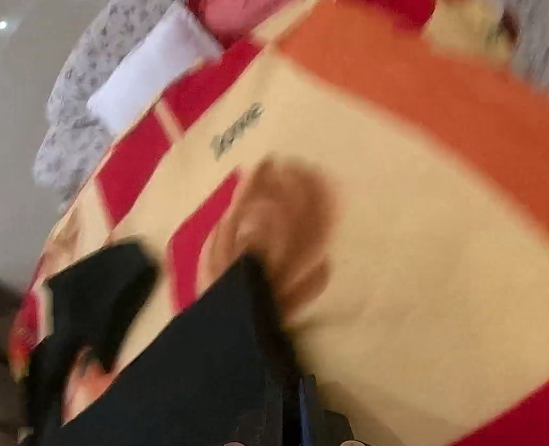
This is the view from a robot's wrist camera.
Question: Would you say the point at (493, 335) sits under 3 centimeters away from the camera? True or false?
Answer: false

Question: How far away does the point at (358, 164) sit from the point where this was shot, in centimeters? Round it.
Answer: 17 centimeters

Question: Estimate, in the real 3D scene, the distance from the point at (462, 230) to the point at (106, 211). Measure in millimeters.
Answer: 373 millimeters

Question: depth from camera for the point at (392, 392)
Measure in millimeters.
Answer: 96 millimeters

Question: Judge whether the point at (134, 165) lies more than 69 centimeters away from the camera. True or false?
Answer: false

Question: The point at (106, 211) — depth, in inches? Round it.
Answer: 14 inches

